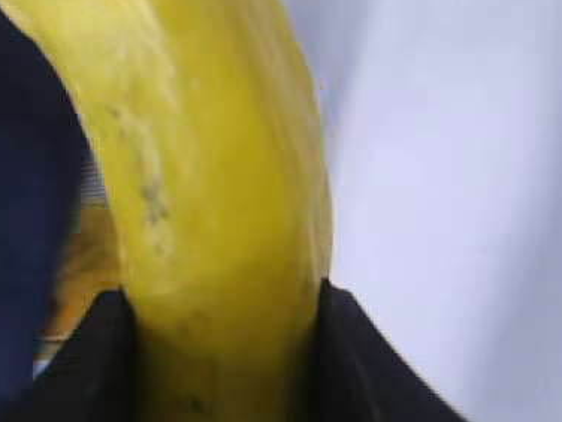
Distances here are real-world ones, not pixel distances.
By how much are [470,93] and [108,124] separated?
0.225m

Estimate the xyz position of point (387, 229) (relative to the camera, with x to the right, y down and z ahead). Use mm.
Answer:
(43, 8, 304)

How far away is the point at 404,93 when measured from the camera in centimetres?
30.0

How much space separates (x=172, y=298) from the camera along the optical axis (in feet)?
0.327

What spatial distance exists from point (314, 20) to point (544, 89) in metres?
0.094

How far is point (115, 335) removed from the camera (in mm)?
97

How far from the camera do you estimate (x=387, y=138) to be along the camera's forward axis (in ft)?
0.993

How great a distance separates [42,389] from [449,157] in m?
0.238

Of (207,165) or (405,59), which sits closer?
(207,165)

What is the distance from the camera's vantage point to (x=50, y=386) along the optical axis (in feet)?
0.282

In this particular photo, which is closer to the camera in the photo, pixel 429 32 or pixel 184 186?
pixel 184 186

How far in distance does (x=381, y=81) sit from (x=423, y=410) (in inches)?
9.11

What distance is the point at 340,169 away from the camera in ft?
1.007

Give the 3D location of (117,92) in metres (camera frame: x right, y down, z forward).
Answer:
(-0.021, -0.016, 0.094)

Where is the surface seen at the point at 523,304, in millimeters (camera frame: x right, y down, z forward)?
(94, 36, 296)

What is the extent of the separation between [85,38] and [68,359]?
0.135 feet

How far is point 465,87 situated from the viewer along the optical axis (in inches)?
11.64

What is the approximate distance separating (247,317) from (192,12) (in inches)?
1.62

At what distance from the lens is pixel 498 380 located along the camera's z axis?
29.9cm

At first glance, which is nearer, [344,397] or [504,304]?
[344,397]

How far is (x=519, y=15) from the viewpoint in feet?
0.948
